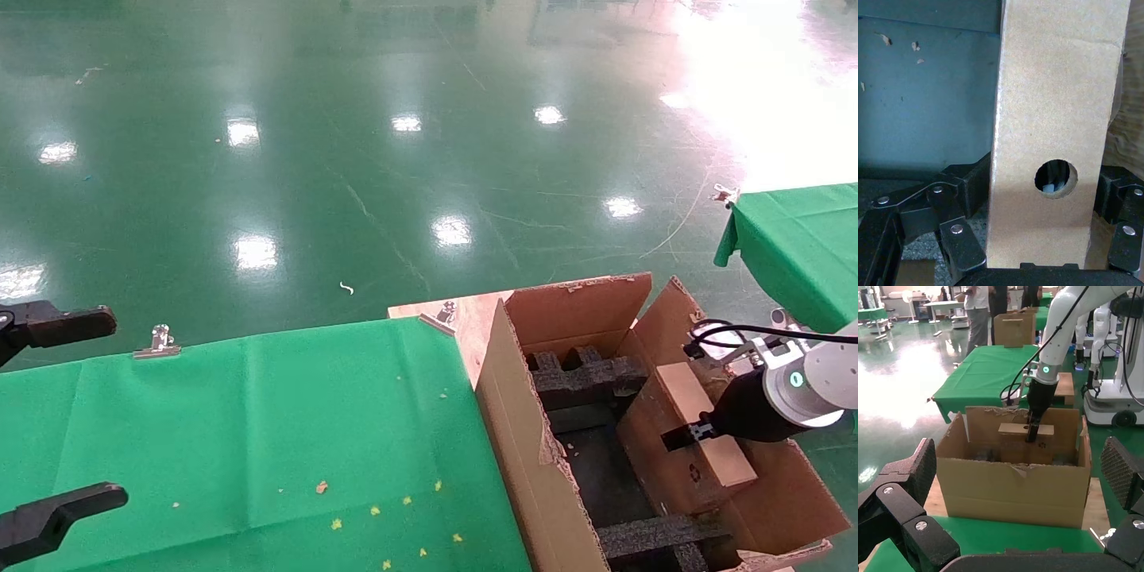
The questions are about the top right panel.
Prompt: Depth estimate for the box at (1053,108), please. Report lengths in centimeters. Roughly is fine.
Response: Its depth is about 11 centimeters.

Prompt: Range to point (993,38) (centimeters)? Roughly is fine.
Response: It's about 30 centimeters away.

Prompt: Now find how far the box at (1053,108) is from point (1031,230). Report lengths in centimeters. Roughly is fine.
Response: About 6 centimeters apart.

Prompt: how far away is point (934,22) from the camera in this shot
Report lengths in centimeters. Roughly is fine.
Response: Approximately 28 centimeters.

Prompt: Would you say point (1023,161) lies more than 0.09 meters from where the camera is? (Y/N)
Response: Y

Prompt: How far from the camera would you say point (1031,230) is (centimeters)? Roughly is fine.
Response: The camera is 12 centimeters from point (1031,230).

